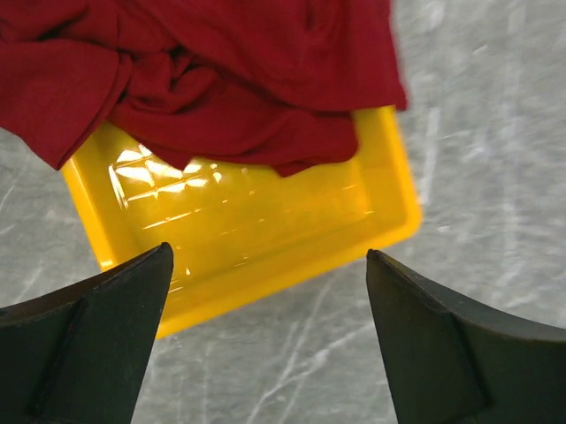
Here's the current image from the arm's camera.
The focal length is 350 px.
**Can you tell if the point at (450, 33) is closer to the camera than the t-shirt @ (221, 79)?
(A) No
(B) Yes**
(A) No

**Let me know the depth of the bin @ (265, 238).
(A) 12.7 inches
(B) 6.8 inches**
(A) 12.7 inches

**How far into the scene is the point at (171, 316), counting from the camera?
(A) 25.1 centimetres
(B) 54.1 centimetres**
(A) 25.1 centimetres

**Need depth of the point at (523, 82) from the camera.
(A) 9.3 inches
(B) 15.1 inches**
(B) 15.1 inches

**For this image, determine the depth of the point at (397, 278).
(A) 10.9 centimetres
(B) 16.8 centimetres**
(A) 10.9 centimetres

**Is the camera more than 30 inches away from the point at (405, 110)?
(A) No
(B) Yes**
(A) No

